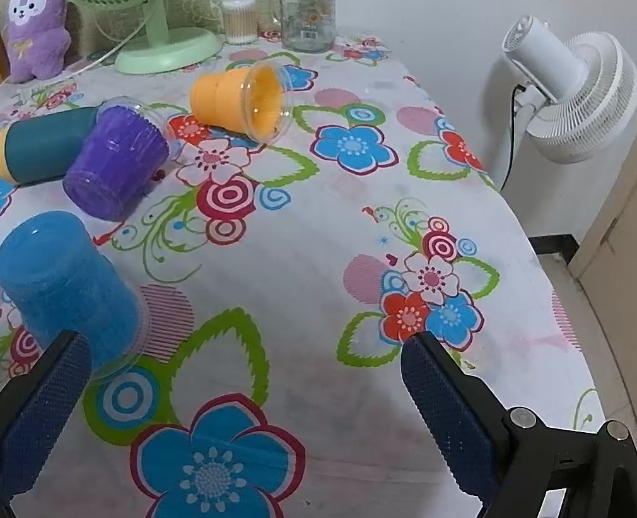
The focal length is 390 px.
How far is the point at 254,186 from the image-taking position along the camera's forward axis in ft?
1.00

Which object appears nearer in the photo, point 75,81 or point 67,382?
point 67,382

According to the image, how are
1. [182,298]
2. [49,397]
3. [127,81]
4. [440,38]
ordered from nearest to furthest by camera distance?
[49,397]
[182,298]
[127,81]
[440,38]

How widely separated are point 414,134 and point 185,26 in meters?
0.49

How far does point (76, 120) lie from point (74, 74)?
315mm

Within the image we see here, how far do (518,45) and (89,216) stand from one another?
68.3 centimetres

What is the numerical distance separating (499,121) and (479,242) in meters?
0.70

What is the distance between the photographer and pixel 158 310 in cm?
22.7

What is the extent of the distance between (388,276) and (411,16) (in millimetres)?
610

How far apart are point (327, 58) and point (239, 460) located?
0.52 metres

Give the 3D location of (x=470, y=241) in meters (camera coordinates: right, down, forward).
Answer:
(0.116, -0.011, 0.280)

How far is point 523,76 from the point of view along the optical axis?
23.77 inches

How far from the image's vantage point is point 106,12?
519 mm

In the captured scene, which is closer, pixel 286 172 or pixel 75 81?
pixel 286 172

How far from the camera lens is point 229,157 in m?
0.34

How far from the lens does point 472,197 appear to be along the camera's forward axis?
0.31 m

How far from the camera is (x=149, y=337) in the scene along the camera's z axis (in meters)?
0.21

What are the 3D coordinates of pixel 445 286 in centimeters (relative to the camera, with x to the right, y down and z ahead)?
(8.6, 1.9, 25.2)

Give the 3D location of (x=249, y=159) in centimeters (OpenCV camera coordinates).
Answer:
(-6.0, -8.9, 33.4)

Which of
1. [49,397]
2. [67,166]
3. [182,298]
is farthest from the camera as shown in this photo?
[67,166]

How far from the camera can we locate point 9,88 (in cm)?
47.3

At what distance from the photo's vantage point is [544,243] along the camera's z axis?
4.075 feet

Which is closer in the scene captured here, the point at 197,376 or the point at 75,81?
the point at 197,376
